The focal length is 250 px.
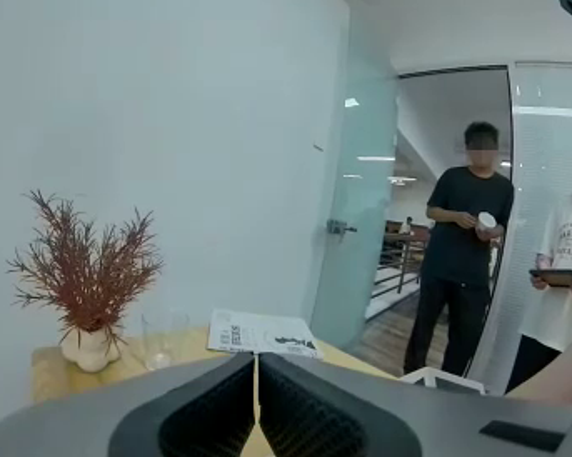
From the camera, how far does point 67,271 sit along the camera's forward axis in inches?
11.07

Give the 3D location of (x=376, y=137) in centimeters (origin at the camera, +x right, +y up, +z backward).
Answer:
(61.7, 61.4, -163.0)

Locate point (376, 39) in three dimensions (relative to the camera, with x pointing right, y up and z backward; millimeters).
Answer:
(663, 1333, -1512)

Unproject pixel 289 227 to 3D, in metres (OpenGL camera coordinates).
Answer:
(0.017, 0.004, -1.243)

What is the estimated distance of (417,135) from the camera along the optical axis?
189.9cm

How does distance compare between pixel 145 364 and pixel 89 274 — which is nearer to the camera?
pixel 89 274

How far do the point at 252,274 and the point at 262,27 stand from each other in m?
1.099

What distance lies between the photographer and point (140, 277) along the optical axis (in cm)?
37.1

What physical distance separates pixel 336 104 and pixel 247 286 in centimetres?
113.4

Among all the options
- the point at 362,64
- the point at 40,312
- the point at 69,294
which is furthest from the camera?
the point at 362,64

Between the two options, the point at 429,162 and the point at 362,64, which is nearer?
the point at 362,64

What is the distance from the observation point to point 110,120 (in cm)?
58.8

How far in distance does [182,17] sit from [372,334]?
2694 millimetres

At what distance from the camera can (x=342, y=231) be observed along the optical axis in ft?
4.500

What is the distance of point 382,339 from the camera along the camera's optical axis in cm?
224.4

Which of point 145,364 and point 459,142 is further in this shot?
point 459,142

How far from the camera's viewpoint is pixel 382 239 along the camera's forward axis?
1.875m

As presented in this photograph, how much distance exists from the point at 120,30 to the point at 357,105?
128.1 cm

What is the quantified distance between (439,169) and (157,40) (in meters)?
1.997

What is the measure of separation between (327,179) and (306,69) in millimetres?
604

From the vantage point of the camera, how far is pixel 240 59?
2.878 feet

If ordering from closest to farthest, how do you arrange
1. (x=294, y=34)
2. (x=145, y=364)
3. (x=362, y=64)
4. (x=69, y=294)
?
(x=69, y=294) → (x=145, y=364) → (x=294, y=34) → (x=362, y=64)

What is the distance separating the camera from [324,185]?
4.635 ft
